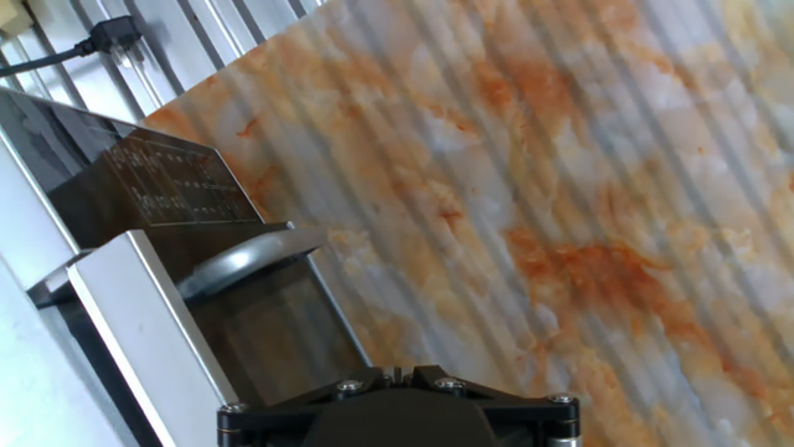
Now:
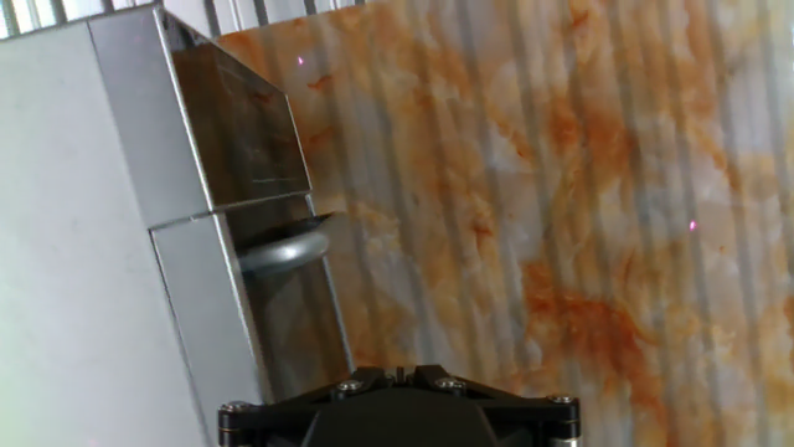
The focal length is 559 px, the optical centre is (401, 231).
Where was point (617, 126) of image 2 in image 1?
[546, 68]
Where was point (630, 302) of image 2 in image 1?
[626, 235]
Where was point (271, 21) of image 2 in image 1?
[186, 89]
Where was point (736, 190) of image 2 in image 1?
[692, 88]
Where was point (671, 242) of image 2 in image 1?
[645, 161]
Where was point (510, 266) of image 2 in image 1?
[491, 240]
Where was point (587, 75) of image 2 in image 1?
[499, 32]
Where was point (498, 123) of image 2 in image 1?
[429, 107]
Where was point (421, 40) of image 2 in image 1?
[329, 56]
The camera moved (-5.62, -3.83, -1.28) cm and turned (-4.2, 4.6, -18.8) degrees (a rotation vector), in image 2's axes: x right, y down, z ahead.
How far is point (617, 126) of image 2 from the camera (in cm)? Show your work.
Same point in image 1: (546, 68)
Lens distortion: small
Corrected for the turn = (546, 68) rotated by (4.2, -4.6, 18.8) degrees = (553, 76)
Parallax in x = 553 - 617 = -64 px
Pixels from centre = 553 - 401 = 152 px
Depth = (focal length * move right - pixels from centre * move ahead) / parallax = (559 * (-5.62) - 152 * (-1.28)) / (-64) = (-3141.58 - (-194.56)) / (-64) = -2947.02 / (-64) = 46.0 cm
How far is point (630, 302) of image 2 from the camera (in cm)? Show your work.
Same point in image 1: (626, 235)
Lens distortion: small
Corrected for the turn = (626, 235) rotated by (4.2, -4.6, 18.8) degrees = (569, 258)
Parallax in x = 569 - 630 = -61 px
Pixels from centre = 569 - 401 = 168 px
Depth = (focal length * move right - pixels from centre * move ahead) / parallax = (559 * (-5.62) - 168 * (-1.28)) / (-61) = (-3141.58 - (-215.04)) / (-61) = -2926.54 / (-61) = 48.0 cm
